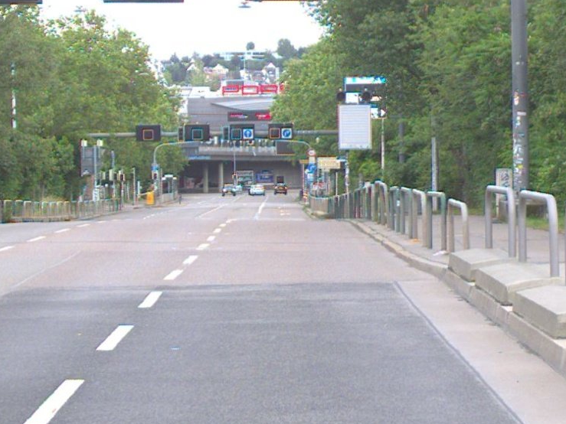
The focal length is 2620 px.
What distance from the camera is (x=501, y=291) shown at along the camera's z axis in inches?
971

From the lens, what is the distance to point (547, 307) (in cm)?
2021

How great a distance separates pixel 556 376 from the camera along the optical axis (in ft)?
56.7

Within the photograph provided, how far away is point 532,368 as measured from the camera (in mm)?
17988

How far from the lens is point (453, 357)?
19216 mm
